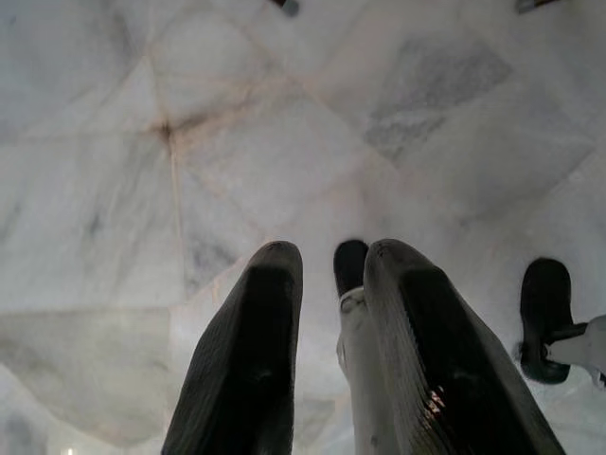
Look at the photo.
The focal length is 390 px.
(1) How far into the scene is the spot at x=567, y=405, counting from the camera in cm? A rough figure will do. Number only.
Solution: 62
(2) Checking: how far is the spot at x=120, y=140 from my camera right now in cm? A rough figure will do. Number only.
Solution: 70
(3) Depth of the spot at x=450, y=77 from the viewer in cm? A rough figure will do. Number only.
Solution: 64
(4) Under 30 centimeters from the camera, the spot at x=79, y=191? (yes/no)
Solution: no
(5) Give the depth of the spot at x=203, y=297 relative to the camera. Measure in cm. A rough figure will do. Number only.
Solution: 68
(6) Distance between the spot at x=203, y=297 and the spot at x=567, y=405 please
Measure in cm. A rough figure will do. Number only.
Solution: 63
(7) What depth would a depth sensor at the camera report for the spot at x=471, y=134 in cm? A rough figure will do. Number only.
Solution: 64
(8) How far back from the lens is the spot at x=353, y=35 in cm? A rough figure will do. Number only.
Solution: 66
